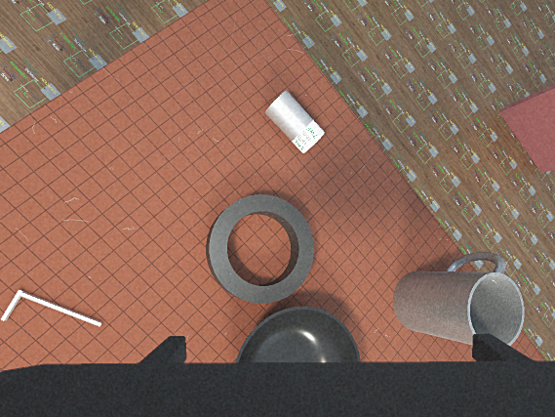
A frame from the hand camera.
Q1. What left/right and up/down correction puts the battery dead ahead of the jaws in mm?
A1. left 16; up 133

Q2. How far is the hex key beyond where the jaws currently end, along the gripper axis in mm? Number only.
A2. 173

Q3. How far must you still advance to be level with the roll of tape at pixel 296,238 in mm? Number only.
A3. 255

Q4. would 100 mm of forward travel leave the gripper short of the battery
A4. Yep

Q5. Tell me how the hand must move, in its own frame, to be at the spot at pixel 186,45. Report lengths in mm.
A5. left 129; up 212; forward 269

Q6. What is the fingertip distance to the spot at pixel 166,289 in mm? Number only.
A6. 259

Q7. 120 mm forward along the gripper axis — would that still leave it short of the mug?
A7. Yep

